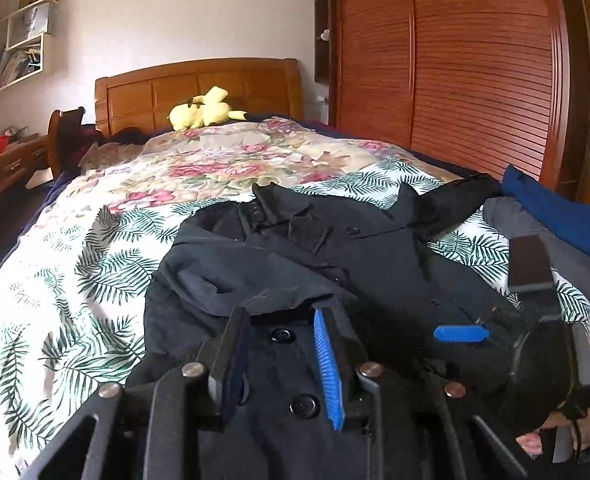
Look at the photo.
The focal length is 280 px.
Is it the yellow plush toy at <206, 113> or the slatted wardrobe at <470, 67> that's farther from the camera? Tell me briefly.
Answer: The farther one is the yellow plush toy.
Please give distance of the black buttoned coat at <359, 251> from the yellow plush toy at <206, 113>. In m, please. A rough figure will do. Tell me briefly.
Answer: About 1.47 m, straight-line.
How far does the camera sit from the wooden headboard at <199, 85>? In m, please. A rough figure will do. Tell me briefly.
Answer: Maybe 1.60 m.
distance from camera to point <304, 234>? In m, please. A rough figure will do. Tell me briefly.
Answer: Maybe 0.51 m.
